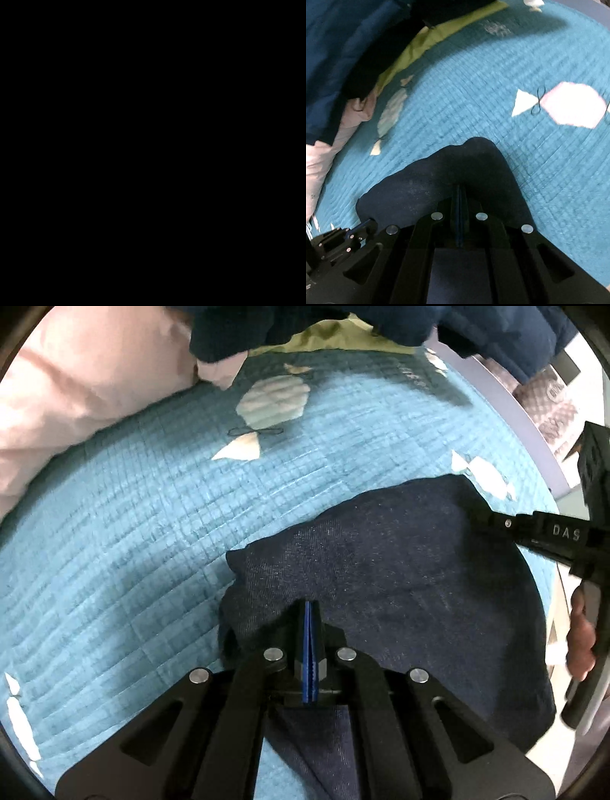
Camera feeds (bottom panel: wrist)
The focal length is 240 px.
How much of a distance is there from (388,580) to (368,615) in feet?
0.088

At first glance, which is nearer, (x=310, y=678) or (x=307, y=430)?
(x=310, y=678)

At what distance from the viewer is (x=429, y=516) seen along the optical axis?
0.175 metres

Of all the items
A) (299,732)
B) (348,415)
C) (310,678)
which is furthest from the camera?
(348,415)

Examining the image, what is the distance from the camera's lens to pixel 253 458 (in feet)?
0.553

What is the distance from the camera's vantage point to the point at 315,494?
0.560 feet

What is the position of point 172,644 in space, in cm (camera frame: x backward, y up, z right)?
(-11.6, -5.5, -8.0)

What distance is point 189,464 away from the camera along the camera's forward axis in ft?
0.510

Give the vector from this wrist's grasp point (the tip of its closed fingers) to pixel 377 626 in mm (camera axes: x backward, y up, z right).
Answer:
(-9, -12, 45)

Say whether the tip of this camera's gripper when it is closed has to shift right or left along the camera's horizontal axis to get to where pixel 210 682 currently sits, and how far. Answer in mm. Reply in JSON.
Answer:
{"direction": "left", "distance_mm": 33}

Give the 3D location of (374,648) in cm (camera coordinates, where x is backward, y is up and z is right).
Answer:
(-13.4, -6.0, 4.2)

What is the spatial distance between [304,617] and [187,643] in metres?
0.075

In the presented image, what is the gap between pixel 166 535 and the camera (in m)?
0.136

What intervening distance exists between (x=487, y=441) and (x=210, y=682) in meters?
0.467

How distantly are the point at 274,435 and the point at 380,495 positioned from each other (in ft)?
0.331

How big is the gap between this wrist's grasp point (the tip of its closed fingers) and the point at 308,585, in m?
0.017

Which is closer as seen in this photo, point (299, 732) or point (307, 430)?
point (299, 732)

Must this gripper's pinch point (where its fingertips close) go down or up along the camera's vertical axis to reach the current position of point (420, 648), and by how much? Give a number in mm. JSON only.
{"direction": "down", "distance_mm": 32}

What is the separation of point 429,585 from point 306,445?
150mm

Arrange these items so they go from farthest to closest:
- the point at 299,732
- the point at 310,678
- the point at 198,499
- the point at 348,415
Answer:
the point at 348,415 → the point at 198,499 → the point at 299,732 → the point at 310,678

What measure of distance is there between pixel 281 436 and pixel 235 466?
0.163ft

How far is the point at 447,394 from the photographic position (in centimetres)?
28.7

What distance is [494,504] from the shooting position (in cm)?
22.9

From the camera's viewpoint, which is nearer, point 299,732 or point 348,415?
point 299,732

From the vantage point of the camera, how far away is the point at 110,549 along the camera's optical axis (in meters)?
0.123

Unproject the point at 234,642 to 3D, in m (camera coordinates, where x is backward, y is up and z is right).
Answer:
(-0.122, -0.050, -0.041)

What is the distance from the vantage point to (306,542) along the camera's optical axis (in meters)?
0.138
